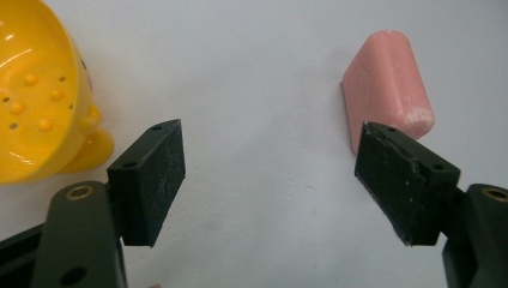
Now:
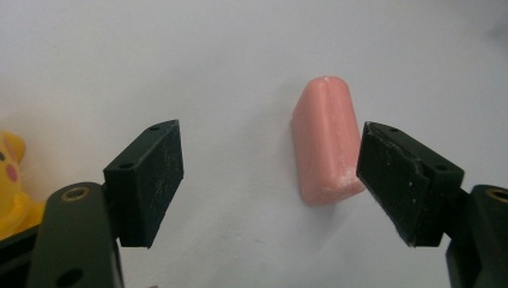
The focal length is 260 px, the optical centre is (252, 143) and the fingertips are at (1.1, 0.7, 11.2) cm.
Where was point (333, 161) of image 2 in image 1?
[400, 100]
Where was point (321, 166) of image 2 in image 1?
[386, 105]
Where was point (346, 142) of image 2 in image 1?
[411, 85]
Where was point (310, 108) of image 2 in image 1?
[372, 58]
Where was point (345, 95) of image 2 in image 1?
[407, 47]
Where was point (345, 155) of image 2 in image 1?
[411, 96]
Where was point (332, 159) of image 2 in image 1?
[398, 97]
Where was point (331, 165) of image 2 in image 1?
[397, 102]
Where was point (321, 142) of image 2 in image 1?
[385, 84]
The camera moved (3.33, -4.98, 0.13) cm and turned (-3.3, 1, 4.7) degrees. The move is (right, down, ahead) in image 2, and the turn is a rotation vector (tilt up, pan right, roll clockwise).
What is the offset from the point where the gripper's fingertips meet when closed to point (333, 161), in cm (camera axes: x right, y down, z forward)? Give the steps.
In image 1: (400, 100)
Lens distortion: small
With the camera's turn undone = (400, 100) rotated by (3.3, -1, -4.7) degrees = (391, 73)
Parallax in y = 73 − 161 = -88 px
Pixels from centre = 73 − 143 = -70 px
Depth = (focal length × move down − pixels from centre × move ahead) ÷ parallax = (260 × (-4.98) − (-70) × 0.13) ÷ (-88) = (-1294.8 − (-9.1)) ÷ (-88) = -1285.7 ÷ (-88) = 14.6 cm
Right of the camera = (x − centre x) × depth ÷ focal length = (333 − 252) × 14.6 ÷ 260 = 4.5 cm
Down from the camera = (y − centre y) × depth ÷ focal length = (161 − 143) × 14.6 ÷ 260 = 1.0 cm
Offset = (right, down, depth) − fingertips = (4.5, 1.0, 14.6) − (1.1, 0.7, 11.2) = (3.4, 0.3, 3.4) cm
Is that point where the fingertips would close? no
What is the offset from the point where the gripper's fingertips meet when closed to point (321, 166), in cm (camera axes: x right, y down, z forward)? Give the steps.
In image 1: (386, 105)
Lens distortion: small
With the camera's turn undone = (386, 105) rotated by (3.3, -1, -4.7) degrees = (378, 79)
Parallax in y = 79 − 166 = -87 px
Pixels from centre = 79 − 143 = -64 px
Depth = (focal length × move down − pixels from centre × move ahead) ÷ parallax = (260 × (-4.98) − (-64) × 0.13) ÷ (-87) = (-1294.8 − (-8.32)) ÷ (-87) = -1286.48 ÷ (-87) = 14.8 cm
Right of the camera = (x − centre x) × depth ÷ focal length = (321 − 252) × 14.8 ÷ 260 = 3.9 cm
Down from the camera = (y − centre y) × depth ÷ focal length = (166 − 143) × 14.8 ÷ 260 = 1.3 cm
Offset = (right, down, depth) − fingertips = (3.9, 1.3, 14.8) − (1.1, 0.7, 11.2) = (2.8, 0.6, 3.6) cm
Is that point where the fingertips would close? no
